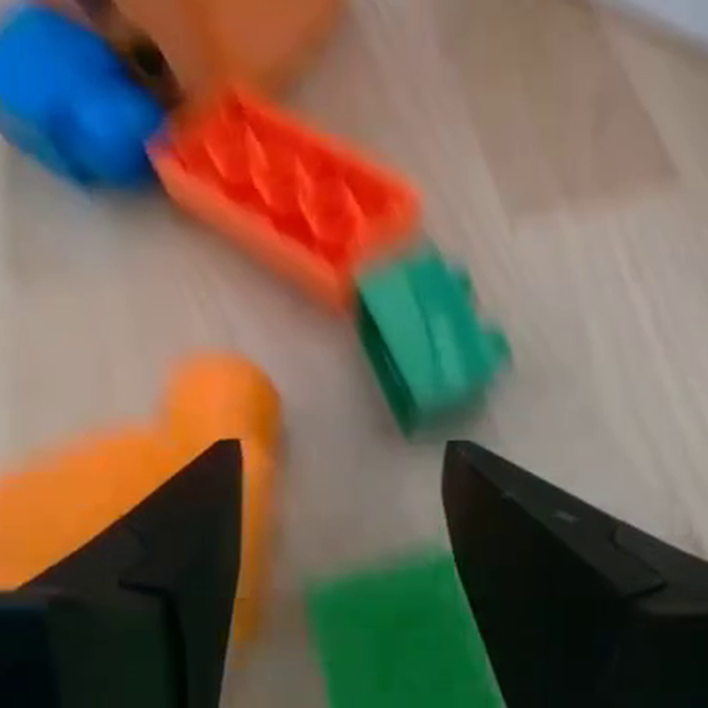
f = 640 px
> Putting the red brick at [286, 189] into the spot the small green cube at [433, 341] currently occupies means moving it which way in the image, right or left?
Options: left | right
right
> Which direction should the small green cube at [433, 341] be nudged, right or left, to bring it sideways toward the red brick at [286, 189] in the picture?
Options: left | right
left
